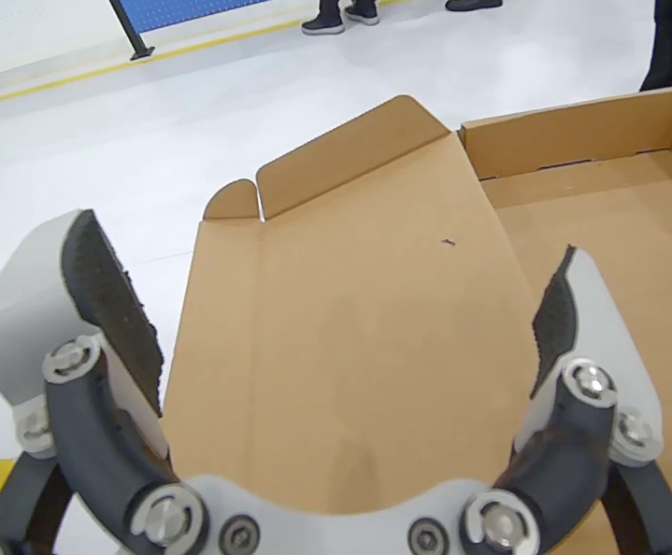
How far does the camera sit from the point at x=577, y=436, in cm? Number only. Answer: 7.7
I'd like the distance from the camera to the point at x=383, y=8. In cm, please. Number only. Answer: 239.1
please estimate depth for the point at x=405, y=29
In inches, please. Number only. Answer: 85.9
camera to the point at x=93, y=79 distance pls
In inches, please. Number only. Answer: 103.3
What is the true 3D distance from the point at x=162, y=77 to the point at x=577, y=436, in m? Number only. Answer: 2.850
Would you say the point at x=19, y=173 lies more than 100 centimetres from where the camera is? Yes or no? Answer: yes
